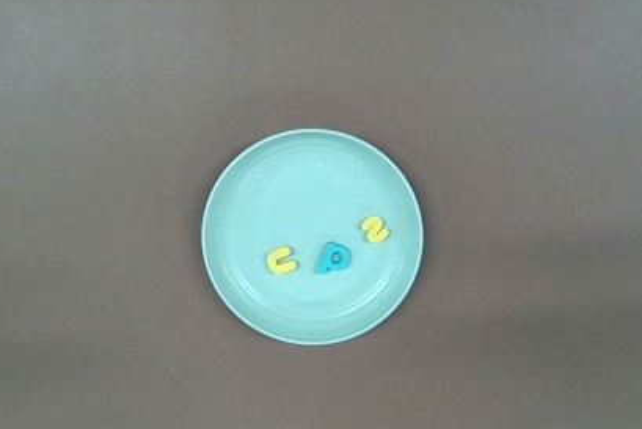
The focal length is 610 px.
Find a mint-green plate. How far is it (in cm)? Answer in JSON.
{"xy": [300, 190], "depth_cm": 55.5}
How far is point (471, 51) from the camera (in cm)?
53.5
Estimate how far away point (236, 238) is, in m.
0.562
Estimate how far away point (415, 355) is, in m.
0.597
